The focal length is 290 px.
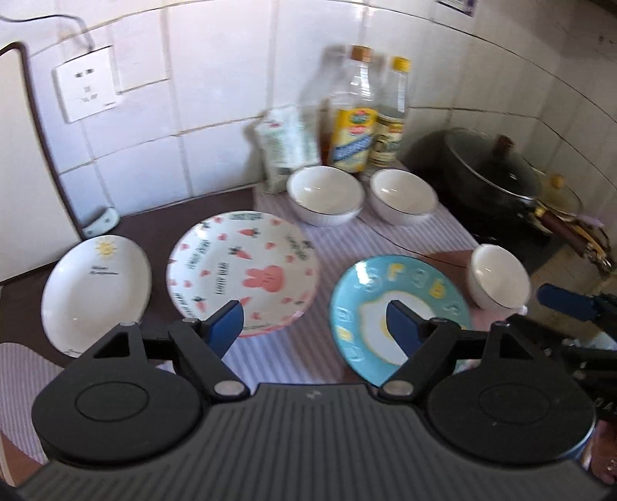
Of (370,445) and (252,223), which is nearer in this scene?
(370,445)

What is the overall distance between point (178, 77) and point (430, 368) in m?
0.42

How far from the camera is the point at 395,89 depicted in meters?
0.44

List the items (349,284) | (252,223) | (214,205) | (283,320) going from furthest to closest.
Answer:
(214,205)
(252,223)
(349,284)
(283,320)

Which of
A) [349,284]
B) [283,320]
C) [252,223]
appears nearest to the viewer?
[283,320]

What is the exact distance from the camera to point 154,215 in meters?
0.45

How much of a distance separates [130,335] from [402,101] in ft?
1.71

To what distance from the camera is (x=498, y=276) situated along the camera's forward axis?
0.40 meters

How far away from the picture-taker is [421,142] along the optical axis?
2.125ft

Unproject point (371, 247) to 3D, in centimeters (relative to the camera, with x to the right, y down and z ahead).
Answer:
(9.7, 1.2, 45.7)

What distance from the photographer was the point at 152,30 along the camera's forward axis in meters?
0.25

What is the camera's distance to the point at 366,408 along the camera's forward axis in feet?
0.18

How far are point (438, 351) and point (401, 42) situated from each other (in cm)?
52.8

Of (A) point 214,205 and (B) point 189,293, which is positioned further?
(A) point 214,205

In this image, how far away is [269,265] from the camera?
0.41 meters

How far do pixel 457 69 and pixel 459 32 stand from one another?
0.10 m

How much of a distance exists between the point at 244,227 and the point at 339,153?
0.674ft

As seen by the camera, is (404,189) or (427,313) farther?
(404,189)

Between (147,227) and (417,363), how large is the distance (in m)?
0.48

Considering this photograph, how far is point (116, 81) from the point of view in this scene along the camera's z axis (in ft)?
0.90

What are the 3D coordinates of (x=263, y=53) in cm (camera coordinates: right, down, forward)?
(-6.8, -27.0, 34.8)

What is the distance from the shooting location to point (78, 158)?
1.052ft

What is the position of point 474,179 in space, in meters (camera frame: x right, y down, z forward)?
(0.308, -0.115, 0.471)
